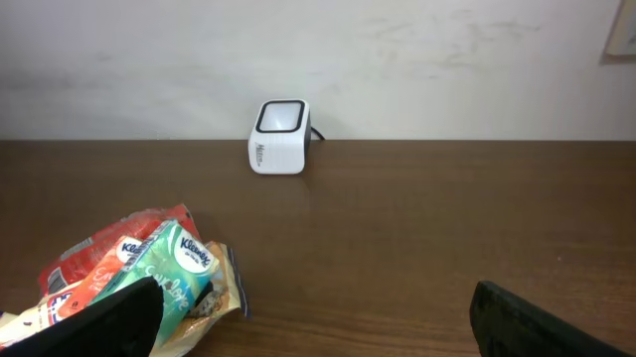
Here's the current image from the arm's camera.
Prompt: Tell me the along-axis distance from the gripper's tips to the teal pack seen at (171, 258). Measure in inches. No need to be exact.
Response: Approx. 5 in.

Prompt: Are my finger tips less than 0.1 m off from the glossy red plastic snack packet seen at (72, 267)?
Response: no

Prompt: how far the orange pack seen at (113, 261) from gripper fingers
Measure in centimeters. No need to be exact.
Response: I'd put it at 23 cm.

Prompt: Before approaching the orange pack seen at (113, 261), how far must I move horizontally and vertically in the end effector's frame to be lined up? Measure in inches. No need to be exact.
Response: To line the gripper up with the orange pack seen at (113, 261) in its own frame, it should move 6 in to the left and 4 in down.

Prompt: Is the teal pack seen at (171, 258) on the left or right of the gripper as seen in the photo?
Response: Confirmed: left.

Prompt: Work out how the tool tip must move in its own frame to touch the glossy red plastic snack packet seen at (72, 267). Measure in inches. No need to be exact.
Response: Move 9 in to the left, 5 in down and 7 in forward.

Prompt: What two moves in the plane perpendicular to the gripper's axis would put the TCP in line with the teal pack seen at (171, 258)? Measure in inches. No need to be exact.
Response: Aligning the claw with the teal pack seen at (171, 258) in the gripper frame takes 4 in to the left and 3 in down.

